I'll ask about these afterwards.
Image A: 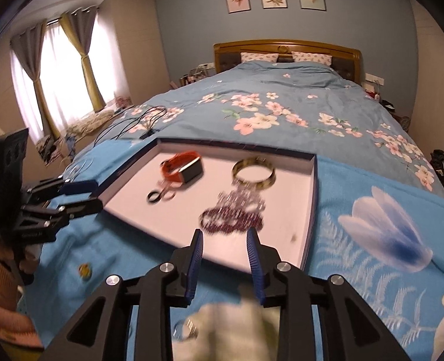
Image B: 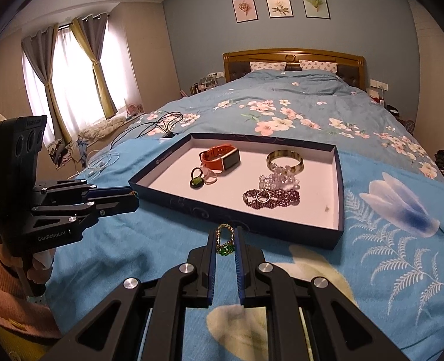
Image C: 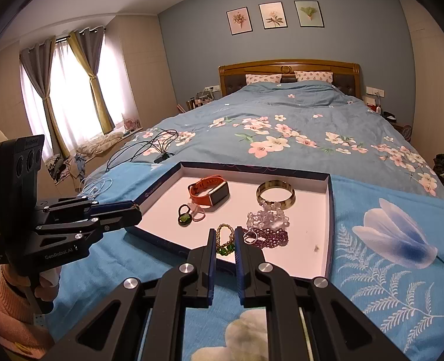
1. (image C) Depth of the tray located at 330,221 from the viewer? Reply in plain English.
18.9 cm, roughly.
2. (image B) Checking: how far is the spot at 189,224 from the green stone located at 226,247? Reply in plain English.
Approximately 10.5 cm.
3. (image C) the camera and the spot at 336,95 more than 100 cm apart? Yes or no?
Yes
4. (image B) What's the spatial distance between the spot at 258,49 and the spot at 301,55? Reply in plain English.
That's roughly 53.8 cm.
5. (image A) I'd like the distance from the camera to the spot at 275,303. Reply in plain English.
I'd estimate 6.1 cm.
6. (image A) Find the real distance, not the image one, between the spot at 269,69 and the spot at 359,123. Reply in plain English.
Straight line: 125.0 cm.
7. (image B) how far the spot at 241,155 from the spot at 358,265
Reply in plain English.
Estimated: 26.4 cm.
